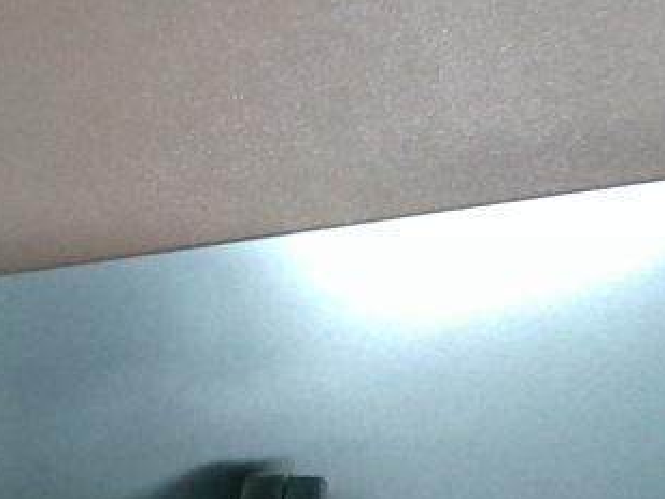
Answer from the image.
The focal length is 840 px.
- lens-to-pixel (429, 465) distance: 19.1 cm
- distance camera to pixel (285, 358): 18.4 cm
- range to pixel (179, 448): 18.0 cm
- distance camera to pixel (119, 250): 18.2 cm
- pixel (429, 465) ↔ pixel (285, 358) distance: 4.1 cm
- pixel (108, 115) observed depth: 18.0 cm
